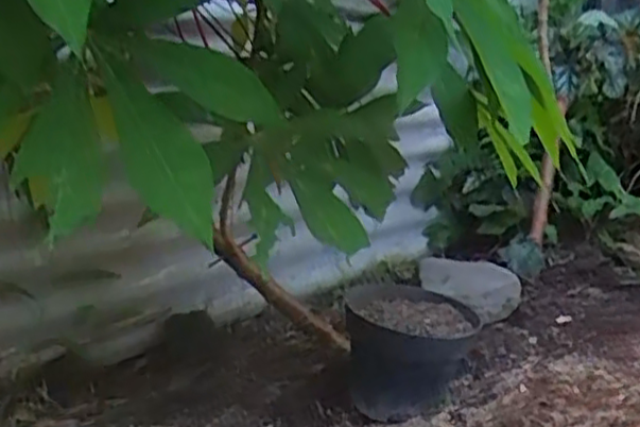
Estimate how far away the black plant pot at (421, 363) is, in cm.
110.4
